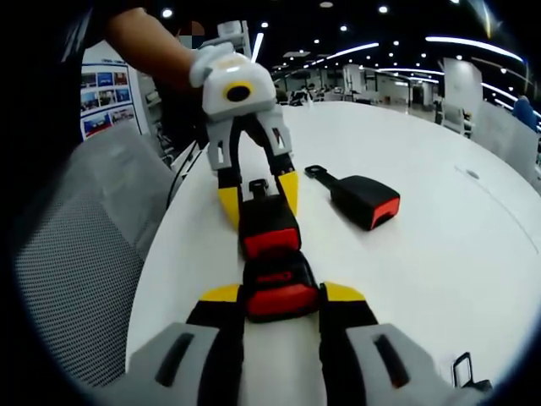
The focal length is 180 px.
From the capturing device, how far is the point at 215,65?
0.120 metres

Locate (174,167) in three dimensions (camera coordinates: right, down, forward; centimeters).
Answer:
(-37.3, -14.7, 56.4)

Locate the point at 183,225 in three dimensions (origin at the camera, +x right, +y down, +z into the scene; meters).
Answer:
(-0.122, 0.024, 0.211)

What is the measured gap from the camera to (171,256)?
0.553 feet

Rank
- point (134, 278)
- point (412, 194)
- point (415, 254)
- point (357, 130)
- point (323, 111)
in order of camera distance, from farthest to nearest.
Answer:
point (323, 111) > point (357, 130) > point (412, 194) > point (134, 278) > point (415, 254)

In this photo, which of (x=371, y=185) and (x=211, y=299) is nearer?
(x=211, y=299)

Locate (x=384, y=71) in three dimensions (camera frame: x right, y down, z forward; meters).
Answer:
(3.492, -4.421, 3.714)

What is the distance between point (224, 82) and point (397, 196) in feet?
0.645

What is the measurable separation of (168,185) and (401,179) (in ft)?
1.356

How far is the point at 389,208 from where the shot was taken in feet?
0.497

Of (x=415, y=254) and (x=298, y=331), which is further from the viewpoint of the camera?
(x=415, y=254)

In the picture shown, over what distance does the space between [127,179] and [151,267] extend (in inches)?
6.25

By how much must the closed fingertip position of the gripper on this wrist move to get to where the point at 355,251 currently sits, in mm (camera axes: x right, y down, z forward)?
(66, -23, 19)

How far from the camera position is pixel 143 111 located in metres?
1.488

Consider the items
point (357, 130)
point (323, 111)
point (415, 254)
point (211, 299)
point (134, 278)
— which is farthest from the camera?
point (323, 111)

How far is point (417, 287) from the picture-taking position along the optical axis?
0.327ft

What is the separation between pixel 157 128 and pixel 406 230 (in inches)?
54.30

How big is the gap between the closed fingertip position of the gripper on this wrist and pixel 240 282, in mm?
36

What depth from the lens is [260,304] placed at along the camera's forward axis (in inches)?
3.92

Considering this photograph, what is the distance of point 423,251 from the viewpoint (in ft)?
0.404

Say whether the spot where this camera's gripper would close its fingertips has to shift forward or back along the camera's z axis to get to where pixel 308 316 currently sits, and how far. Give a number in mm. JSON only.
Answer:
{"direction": "back", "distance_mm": 19}

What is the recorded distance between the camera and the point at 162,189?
28.6 cm

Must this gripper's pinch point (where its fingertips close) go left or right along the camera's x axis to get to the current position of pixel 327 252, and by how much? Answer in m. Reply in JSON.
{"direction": "right", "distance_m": 0.041}

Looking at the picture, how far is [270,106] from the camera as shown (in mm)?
170

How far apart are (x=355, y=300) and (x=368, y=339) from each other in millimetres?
32

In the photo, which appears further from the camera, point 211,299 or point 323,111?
point 323,111

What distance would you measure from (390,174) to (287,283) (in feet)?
0.797
